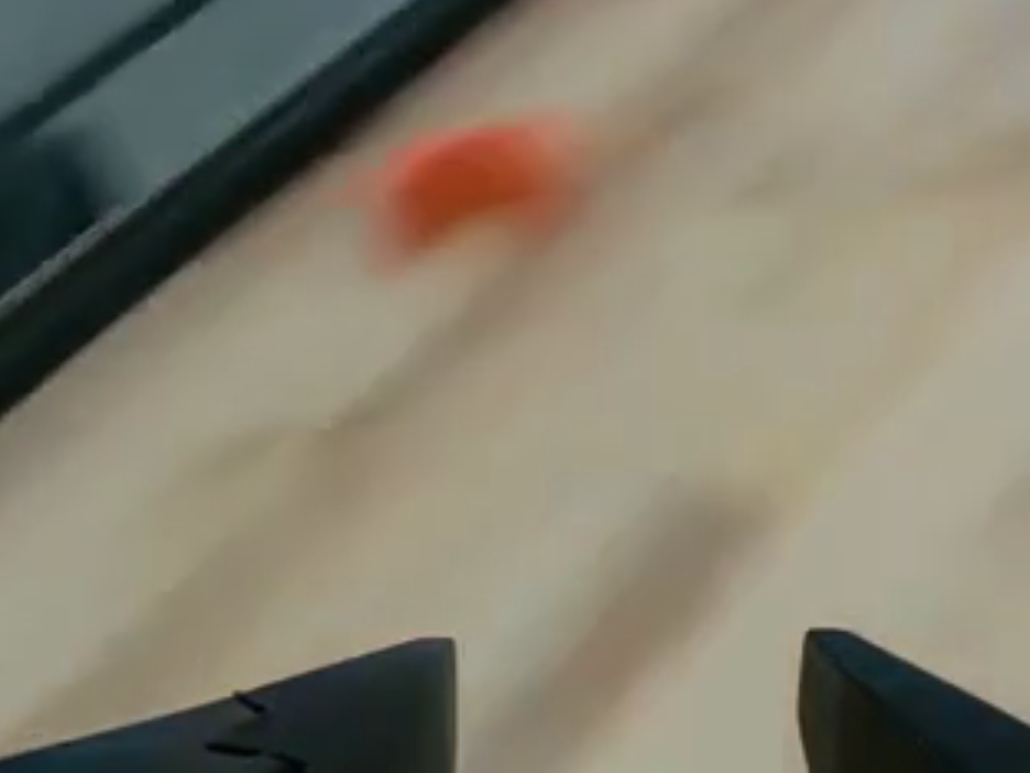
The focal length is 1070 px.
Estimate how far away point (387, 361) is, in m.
0.36
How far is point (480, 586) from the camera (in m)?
0.31
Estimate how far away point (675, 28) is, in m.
0.43
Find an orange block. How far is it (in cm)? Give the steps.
Pixel: (477, 180)
Edge pixels: (462, 131), (478, 225)
Size in the image = sqrt((478 - 462)^2 + (225 - 131)^2) = 95 px
Actual size: about 3.5 cm
Depth = focal length * actual size / size in the image = 1070 * 3.5 / 95 = 39.4 cm
